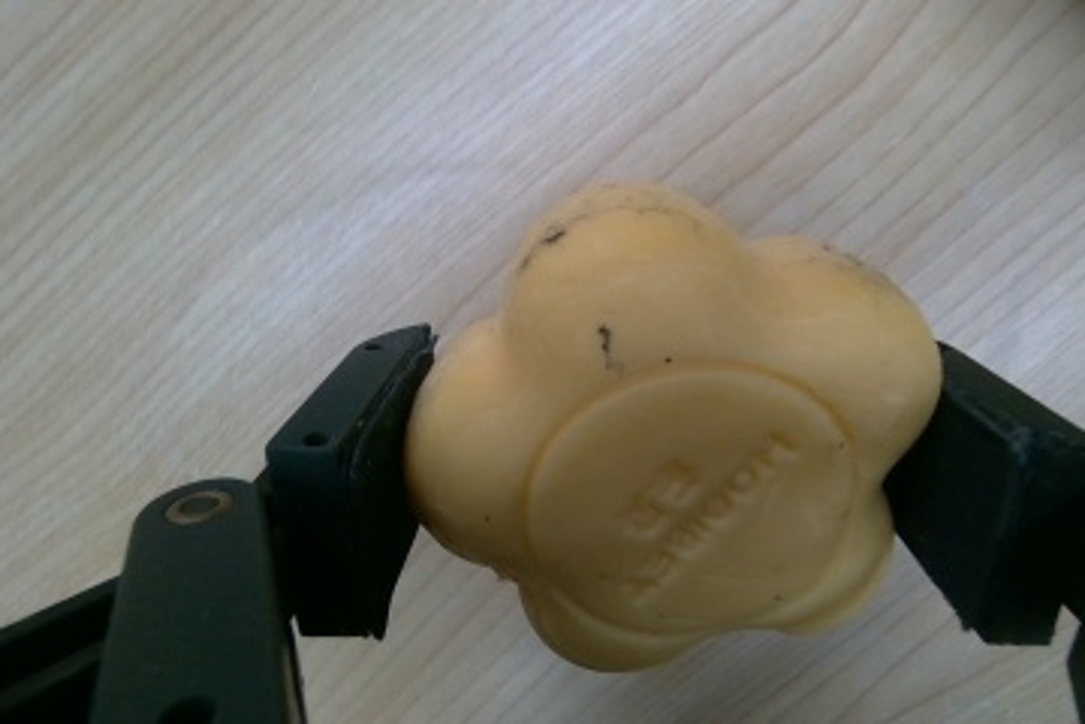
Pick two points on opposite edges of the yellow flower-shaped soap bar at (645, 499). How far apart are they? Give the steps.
Physical size ≈ 5.3 cm
Edge pixels: (586, 666), (738, 240)
Size in the image = √((738 - 586)² + (666 - 240)²) = 452 px
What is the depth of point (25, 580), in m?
0.14
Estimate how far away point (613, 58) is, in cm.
11.7
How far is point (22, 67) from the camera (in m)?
0.12
